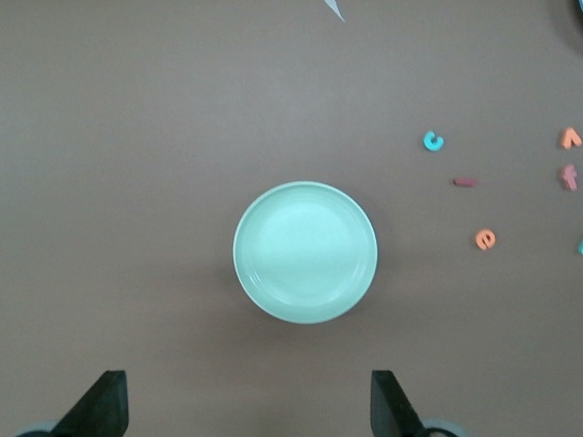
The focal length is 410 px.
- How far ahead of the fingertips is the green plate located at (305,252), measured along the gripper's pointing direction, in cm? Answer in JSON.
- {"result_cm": 42.1}
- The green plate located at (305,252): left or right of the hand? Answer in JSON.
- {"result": "right"}
